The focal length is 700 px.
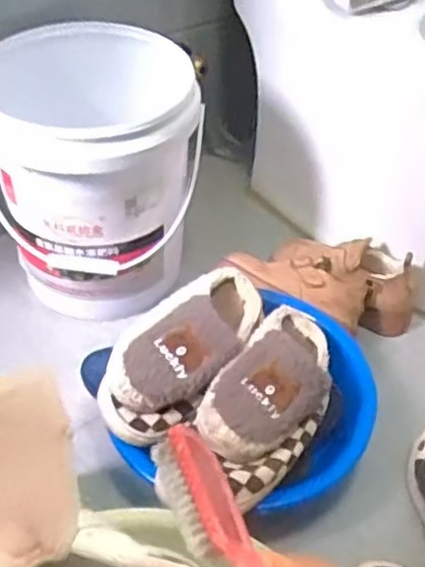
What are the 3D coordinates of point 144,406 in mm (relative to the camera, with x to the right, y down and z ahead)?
(-77, 141, 796)

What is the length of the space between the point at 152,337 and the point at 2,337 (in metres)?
0.355

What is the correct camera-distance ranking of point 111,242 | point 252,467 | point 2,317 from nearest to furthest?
1. point 252,467
2. point 111,242
3. point 2,317

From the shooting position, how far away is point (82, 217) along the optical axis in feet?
3.064

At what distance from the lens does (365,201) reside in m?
1.161

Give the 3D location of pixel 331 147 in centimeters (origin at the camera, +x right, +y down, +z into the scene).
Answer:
(19.1, -21.7, 112.6)

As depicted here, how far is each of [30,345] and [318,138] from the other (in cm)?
55.9

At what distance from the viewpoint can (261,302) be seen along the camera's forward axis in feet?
3.086

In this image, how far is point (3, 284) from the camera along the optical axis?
1.125m

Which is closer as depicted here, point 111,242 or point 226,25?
point 111,242

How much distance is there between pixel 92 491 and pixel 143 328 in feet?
0.704

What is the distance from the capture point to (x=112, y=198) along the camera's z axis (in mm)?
916

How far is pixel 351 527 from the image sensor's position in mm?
859

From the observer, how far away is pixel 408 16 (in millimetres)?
980

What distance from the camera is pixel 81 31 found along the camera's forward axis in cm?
101.6

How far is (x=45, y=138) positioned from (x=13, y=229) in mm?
179

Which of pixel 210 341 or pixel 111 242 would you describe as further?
pixel 111 242

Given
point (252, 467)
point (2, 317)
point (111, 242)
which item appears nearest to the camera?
point (252, 467)

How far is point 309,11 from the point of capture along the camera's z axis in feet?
3.394

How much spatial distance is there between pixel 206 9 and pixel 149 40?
0.585 ft

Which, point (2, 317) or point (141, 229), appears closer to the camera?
point (141, 229)

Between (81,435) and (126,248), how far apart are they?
0.262 metres

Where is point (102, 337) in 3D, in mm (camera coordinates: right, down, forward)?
(-167, 82, 1061)
